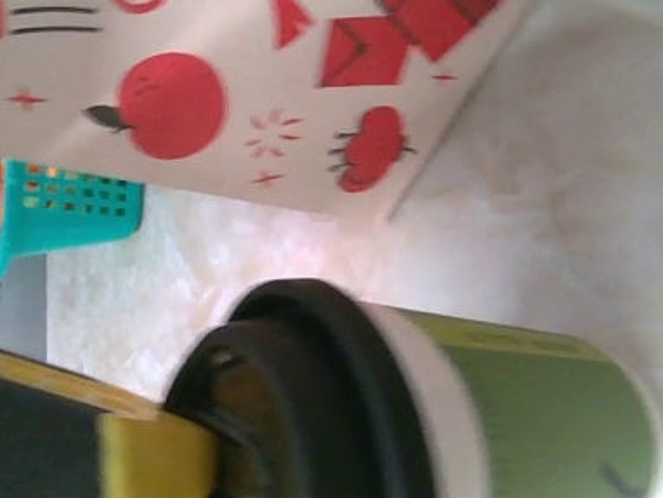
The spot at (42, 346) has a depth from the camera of 72 cm.
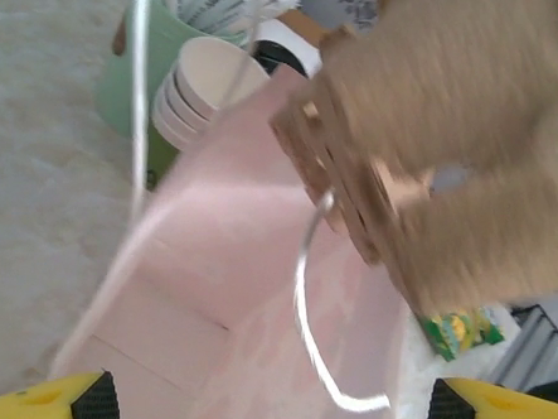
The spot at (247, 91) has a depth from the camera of 42 cm.
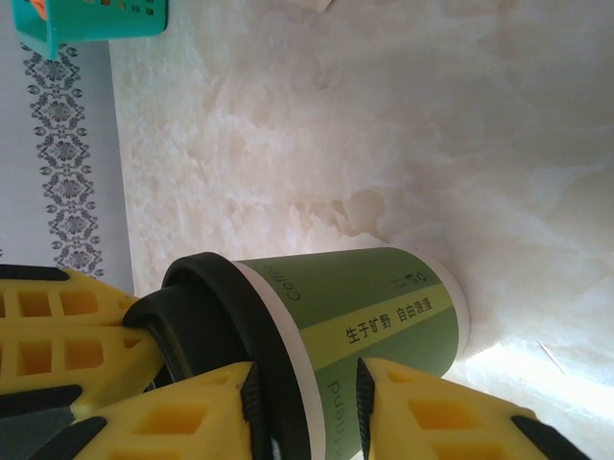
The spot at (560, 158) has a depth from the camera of 13 cm.
